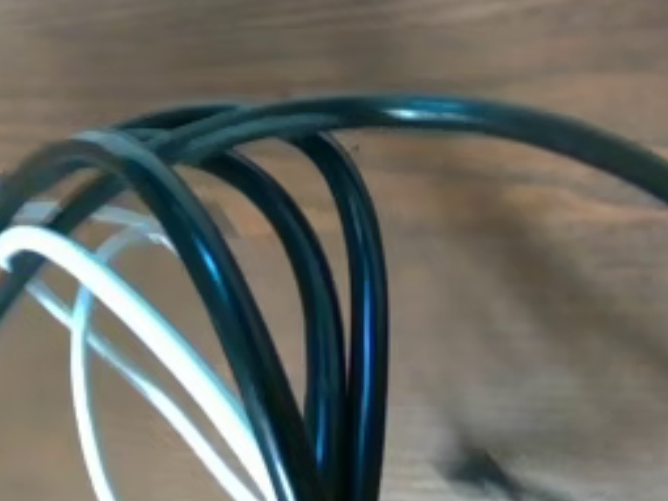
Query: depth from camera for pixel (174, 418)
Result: I'd say 33.5 centimetres.
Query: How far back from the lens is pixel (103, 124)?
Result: Close to 39.1 centimetres.
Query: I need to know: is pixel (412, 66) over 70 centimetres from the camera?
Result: nope
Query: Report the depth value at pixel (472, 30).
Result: About 32.0 centimetres.
